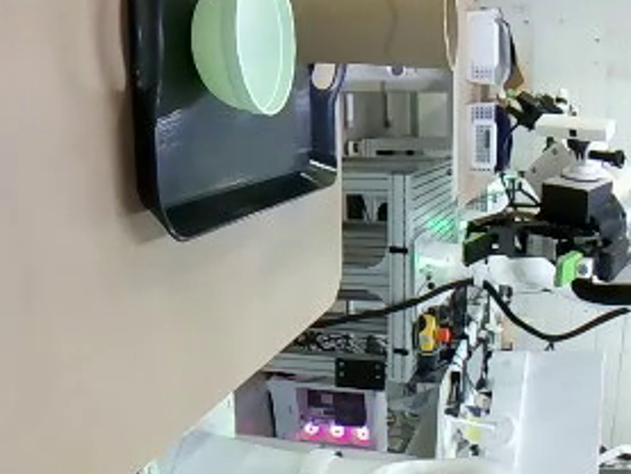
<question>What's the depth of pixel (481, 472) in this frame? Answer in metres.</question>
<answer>0.84</answer>
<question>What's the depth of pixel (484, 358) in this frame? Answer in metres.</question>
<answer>2.61</answer>
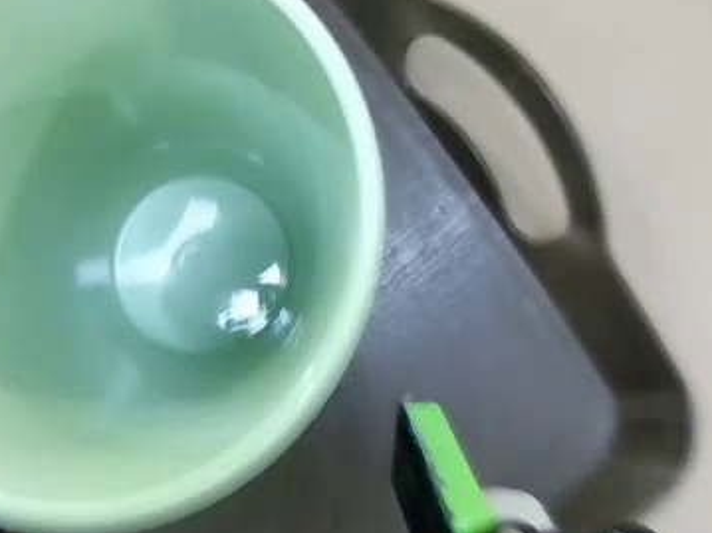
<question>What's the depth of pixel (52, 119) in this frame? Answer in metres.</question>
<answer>0.14</answer>
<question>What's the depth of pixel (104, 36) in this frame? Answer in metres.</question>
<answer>0.12</answer>
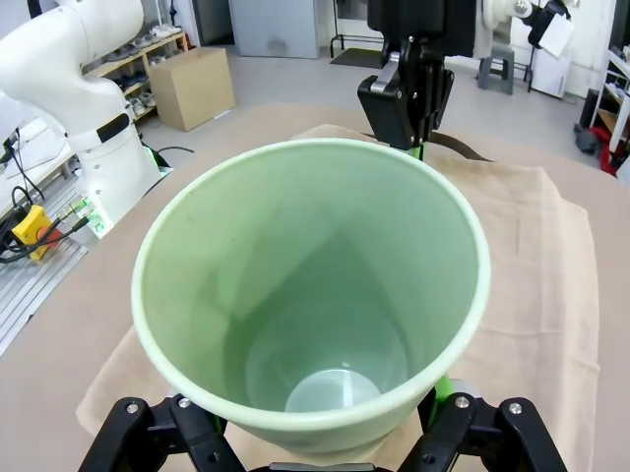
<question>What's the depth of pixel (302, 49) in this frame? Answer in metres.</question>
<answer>3.34</answer>
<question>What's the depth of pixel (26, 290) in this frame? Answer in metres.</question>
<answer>0.49</answer>
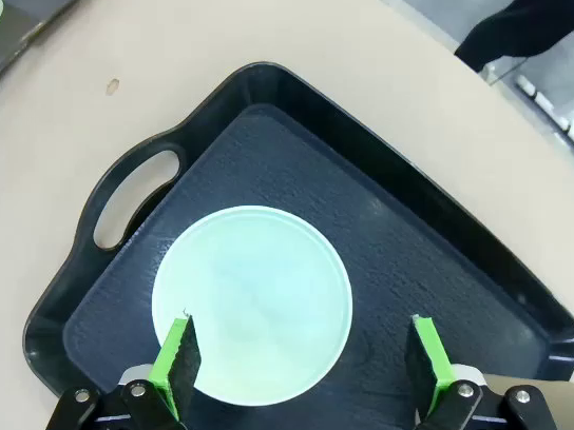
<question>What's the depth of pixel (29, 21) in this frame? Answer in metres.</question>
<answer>0.28</answer>
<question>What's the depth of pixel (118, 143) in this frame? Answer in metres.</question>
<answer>0.27</answer>
